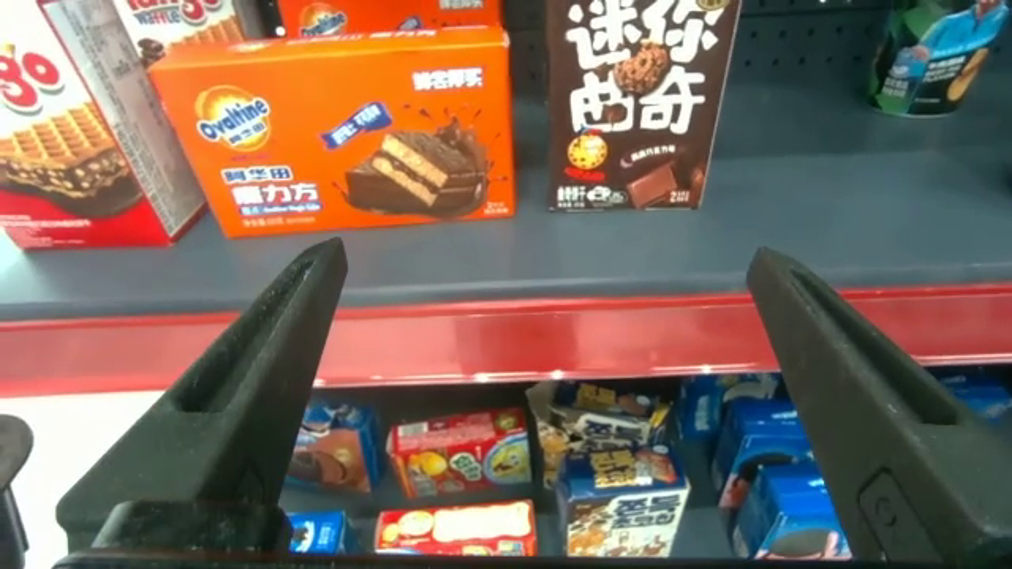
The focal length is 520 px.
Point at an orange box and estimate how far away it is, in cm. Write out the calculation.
Pixel: (345, 133)
Edges: (182, 143), (509, 120)
Size in the image = √((509 - 182)² + (143 - 120)²) = 328 px
Actual size ≈ 16.6 cm
Distance from the camera = focal length × actual size / size in the image = 520 × 16.6 / 328 = 26.3 cm
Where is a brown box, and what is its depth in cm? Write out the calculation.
Pixel: (638, 49)
Edges: (549, 105), (718, 105)
Size in the image = 718 - 549 = 169 px
Actual size ≈ 8.4 cm
Distance from the camera = focal length × actual size / size in the image = 520 × 8.4 / 169 = 25.8 cm
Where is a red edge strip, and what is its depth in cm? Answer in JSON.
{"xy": [535, 339], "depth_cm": 24.5}
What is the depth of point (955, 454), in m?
0.072
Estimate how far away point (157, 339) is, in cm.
25.1
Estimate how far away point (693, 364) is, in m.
0.249
